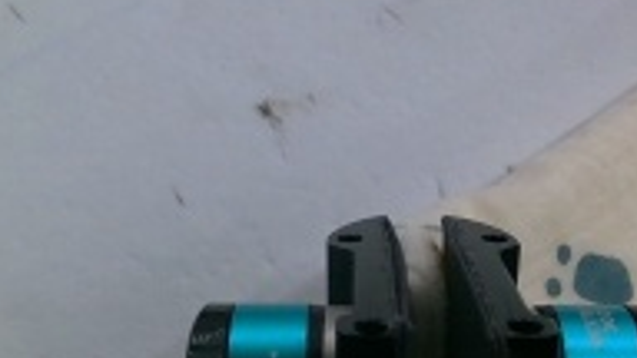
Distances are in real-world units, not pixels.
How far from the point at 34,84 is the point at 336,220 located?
6.7 centimetres

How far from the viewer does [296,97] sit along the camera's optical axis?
15.5 centimetres

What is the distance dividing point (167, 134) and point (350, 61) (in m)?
0.044

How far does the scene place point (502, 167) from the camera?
15.1cm

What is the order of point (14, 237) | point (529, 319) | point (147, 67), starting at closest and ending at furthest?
point (529, 319), point (14, 237), point (147, 67)

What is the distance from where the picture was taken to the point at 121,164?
14.1cm

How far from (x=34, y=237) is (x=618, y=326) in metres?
0.099

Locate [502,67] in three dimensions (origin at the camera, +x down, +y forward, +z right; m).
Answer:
(-0.025, 0.167, 0.043)

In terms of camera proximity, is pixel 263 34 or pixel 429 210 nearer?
pixel 429 210

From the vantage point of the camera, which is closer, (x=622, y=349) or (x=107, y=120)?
(x=622, y=349)

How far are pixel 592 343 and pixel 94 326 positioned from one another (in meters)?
0.082

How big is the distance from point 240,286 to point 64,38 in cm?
6.8

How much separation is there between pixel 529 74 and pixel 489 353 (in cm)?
10.3

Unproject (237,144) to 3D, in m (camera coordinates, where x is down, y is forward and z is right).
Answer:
(-0.007, 0.147, -0.016)

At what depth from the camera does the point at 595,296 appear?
12.4 cm

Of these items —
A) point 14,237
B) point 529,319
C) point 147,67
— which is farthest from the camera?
point 147,67

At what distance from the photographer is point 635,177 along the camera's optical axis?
0.146 metres

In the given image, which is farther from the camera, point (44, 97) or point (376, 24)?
point (376, 24)

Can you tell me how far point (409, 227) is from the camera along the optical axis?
126mm

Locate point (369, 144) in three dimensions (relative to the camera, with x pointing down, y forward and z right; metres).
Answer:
(-0.007, 0.151, 0.011)

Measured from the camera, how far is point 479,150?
0.504ft

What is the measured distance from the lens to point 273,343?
0.268 feet

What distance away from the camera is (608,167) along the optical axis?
0.480 ft
